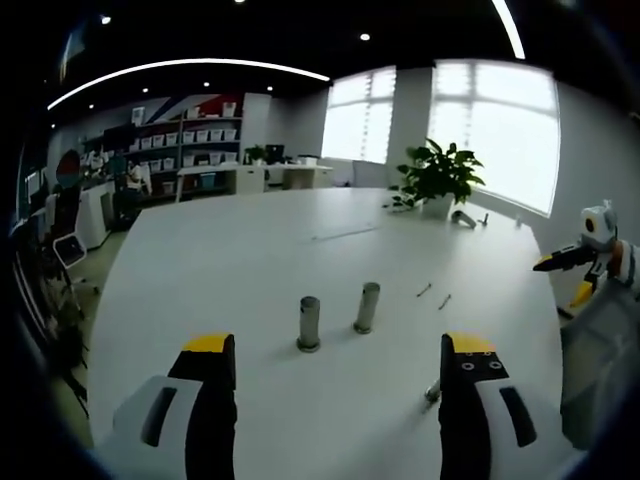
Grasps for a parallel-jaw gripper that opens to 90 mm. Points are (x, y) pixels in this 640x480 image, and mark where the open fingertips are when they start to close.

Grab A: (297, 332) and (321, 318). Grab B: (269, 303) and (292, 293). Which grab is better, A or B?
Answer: A

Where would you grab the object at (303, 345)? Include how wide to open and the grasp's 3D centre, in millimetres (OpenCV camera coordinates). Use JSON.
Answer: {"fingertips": [[284, 326], [332, 322]], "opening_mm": 50, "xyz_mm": [-25, 80, 204]}

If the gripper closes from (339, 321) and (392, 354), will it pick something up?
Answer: No

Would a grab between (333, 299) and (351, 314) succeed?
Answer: No

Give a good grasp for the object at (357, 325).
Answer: [[349, 303], [384, 311]]

